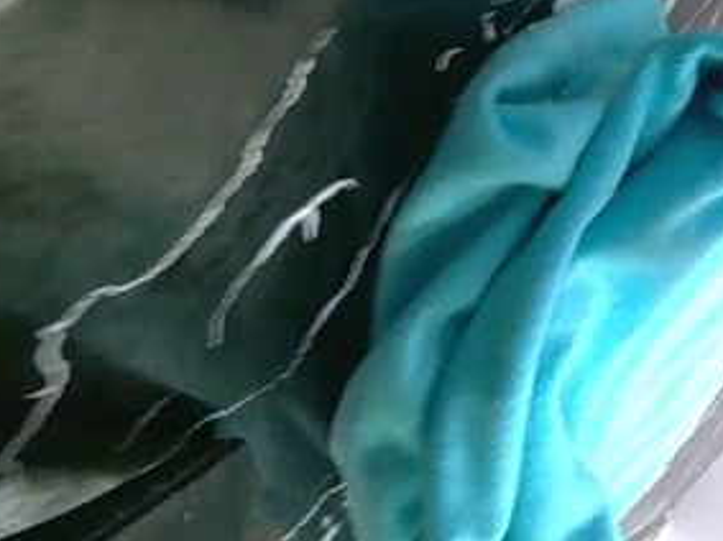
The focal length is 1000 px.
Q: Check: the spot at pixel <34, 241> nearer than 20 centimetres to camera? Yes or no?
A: Yes
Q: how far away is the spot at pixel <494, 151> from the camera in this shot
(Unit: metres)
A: The camera is 0.124 metres from the spot at pixel <494, 151>.
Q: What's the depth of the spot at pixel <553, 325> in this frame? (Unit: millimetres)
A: I'd say 132 millimetres.
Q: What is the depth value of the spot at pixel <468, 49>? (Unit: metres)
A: It's 0.127 metres away.
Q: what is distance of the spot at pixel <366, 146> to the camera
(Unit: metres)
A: 0.127 metres.
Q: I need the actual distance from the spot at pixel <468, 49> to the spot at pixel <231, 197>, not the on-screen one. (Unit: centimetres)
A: The distance is about 3.6 centimetres.
